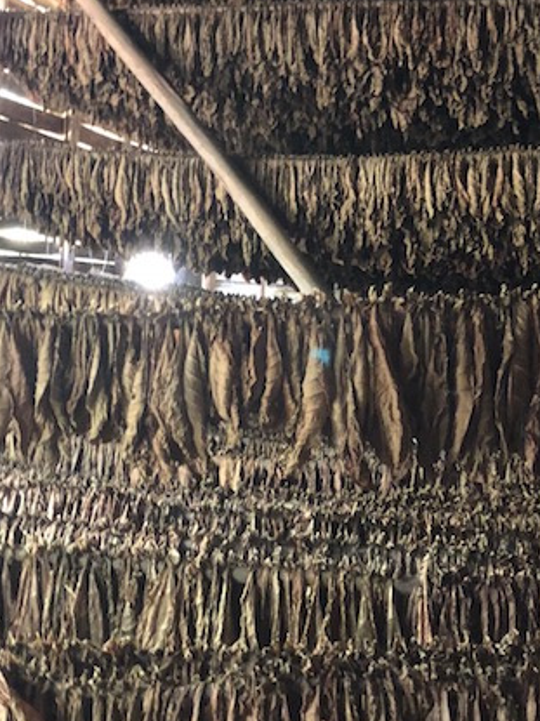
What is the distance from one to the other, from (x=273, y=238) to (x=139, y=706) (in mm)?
2084

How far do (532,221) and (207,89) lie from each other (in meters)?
1.55

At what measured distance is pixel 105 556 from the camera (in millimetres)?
3449

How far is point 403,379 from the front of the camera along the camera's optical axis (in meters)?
2.19

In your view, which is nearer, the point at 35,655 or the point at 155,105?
the point at 35,655

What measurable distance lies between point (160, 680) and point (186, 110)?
2.38 meters

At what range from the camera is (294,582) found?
3349mm

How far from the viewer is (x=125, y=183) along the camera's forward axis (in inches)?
165

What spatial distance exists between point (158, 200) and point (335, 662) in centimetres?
246

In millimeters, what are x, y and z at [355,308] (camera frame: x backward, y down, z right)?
(-2224, -132, 213)

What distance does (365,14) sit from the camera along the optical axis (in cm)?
365

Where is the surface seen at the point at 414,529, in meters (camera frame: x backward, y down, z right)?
(-3.88, 0.72, 0.62)

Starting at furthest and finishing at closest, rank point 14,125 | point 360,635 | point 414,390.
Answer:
point 14,125, point 360,635, point 414,390

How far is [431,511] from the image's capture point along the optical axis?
4.05 meters

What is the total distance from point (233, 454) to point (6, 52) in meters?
2.08

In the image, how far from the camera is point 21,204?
4163 mm

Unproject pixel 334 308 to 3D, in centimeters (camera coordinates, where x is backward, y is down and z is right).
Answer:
(-224, -13, 16)

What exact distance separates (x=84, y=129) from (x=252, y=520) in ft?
21.7

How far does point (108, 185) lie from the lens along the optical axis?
4.16 m

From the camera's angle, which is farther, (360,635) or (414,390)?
(360,635)

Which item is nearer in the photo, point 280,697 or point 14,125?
point 280,697

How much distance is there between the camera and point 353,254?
13.6ft

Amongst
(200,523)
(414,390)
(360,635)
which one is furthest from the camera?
(200,523)
